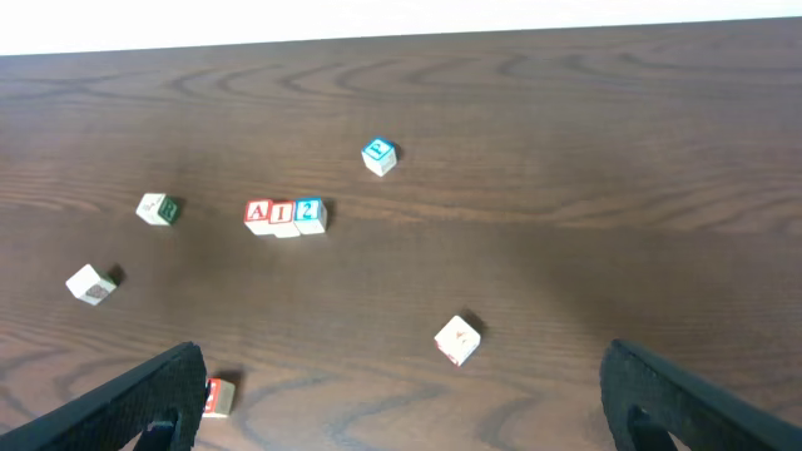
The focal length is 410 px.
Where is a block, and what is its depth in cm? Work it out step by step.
Location: (90, 286)
Edges: (78, 273), (103, 299)
Apparent size = sqrt((103 - 78)^2 + (299 - 273)^2) = 36 px
Physical size ≈ 4.0 cm
Depth = focal length * physical size / apparent size = 410 * 4.0 / 36 = 45.6 cm
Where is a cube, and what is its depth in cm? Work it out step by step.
Location: (380, 150)
Edges: (368, 144), (391, 167)
Apparent size = sqrt((391 - 368)^2 + (167 - 144)^2) = 33 px
Physical size ≈ 4.0 cm
Depth = focal length * physical size / apparent size = 410 * 4.0 / 33 = 49.7 cm
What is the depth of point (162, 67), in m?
0.702
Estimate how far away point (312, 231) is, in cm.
47.9
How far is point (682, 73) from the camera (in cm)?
53.1
